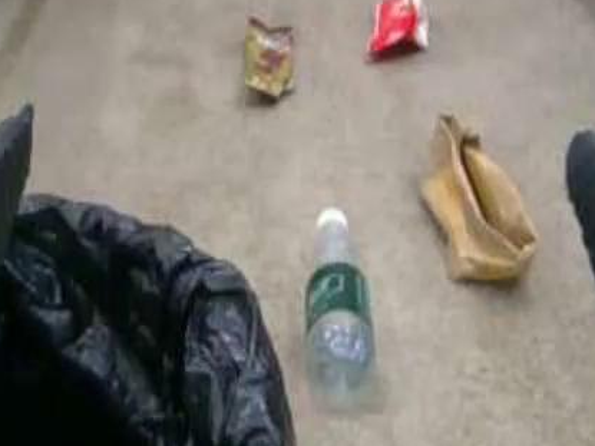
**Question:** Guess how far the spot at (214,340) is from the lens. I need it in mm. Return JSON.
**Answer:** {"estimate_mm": 249}

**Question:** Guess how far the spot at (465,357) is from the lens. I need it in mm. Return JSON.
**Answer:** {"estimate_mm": 648}

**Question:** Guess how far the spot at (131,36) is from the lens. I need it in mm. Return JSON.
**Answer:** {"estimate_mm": 1148}

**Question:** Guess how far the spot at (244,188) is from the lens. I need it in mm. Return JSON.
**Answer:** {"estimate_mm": 837}

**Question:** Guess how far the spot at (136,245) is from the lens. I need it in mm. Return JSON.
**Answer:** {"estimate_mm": 294}

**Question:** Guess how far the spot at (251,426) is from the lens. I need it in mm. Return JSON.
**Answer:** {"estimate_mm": 217}

